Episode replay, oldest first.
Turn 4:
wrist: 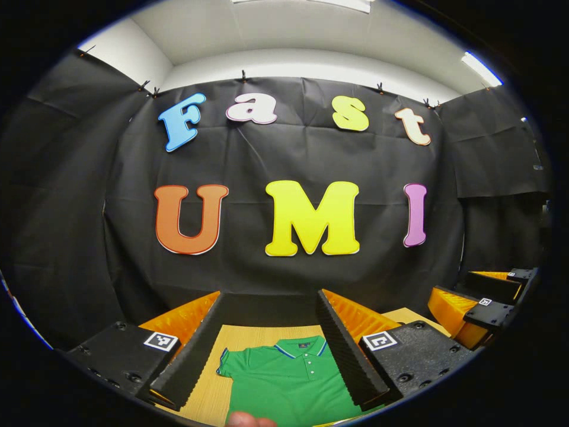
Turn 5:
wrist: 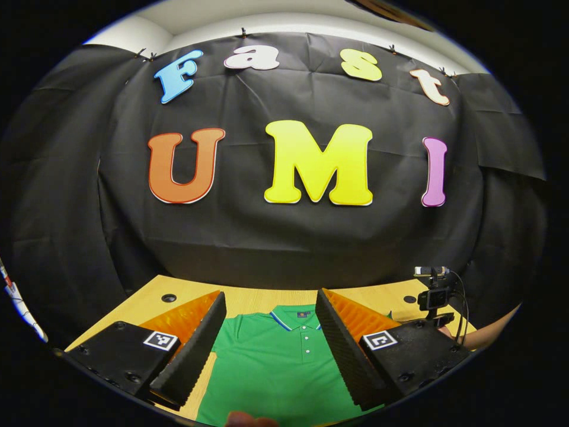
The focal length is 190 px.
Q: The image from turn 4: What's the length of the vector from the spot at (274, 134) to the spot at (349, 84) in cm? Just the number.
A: 57.3
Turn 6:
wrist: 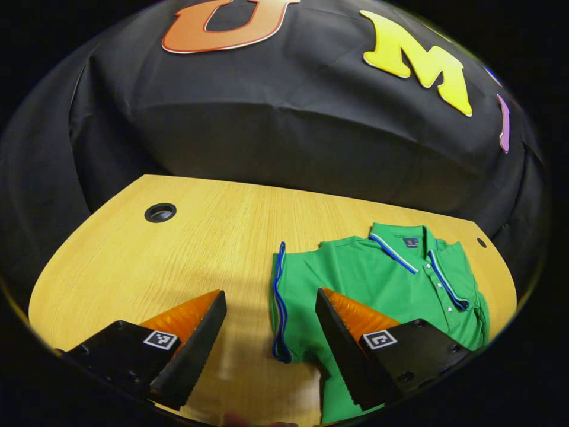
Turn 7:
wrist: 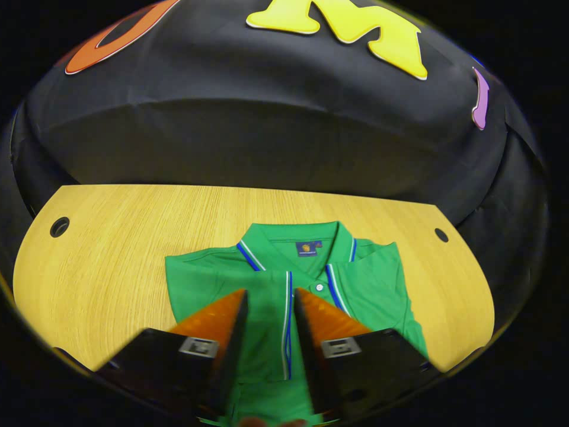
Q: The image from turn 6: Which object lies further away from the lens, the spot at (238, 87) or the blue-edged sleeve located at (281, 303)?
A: spot at (238, 87)
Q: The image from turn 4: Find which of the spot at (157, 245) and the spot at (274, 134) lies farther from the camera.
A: spot at (274, 134)
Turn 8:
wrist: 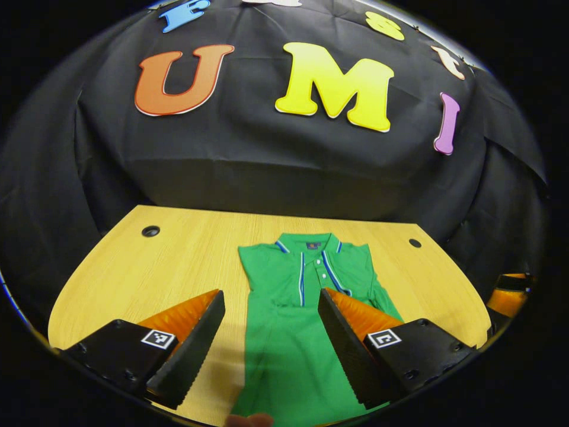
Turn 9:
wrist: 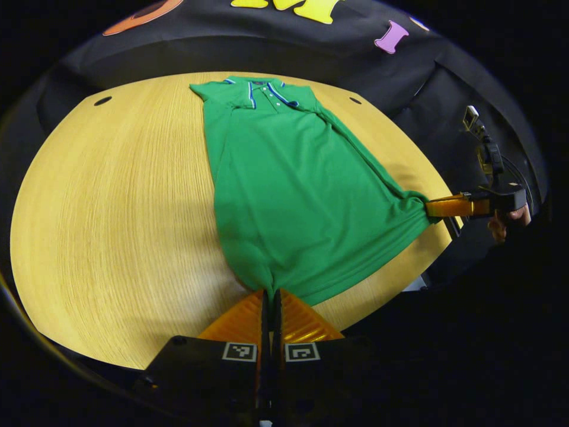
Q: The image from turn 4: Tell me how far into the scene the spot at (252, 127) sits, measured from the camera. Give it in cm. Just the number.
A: 68.3
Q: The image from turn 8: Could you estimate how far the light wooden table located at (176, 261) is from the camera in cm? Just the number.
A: 33.8
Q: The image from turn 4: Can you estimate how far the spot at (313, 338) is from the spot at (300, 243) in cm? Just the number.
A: 37.8
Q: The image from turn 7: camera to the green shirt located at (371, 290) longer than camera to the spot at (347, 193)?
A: No
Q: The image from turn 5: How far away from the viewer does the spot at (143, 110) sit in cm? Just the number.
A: 49.6
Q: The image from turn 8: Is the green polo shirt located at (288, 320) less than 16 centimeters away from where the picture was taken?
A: No
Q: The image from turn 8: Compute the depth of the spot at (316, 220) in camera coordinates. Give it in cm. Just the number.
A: 58.2
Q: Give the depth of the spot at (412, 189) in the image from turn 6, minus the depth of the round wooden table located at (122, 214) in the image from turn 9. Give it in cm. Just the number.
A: 23.0
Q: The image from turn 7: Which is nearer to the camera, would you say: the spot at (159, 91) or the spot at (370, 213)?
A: spot at (159, 91)
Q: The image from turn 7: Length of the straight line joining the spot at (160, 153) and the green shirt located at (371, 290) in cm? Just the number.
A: 38.5
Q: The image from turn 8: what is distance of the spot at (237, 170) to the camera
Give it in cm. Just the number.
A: 48.3
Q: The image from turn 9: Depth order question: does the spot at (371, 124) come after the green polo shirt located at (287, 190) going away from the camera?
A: Yes
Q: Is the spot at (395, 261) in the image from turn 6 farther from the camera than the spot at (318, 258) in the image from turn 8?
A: No
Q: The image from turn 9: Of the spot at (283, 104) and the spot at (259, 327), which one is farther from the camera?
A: spot at (283, 104)
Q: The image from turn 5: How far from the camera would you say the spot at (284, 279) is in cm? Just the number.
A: 59.4
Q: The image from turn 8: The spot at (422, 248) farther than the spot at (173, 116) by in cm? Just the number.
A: 12.3
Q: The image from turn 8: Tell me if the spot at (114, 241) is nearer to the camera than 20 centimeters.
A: No
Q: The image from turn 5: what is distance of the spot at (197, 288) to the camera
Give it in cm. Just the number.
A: 54.8
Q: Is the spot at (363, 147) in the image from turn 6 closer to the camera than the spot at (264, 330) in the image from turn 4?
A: Yes
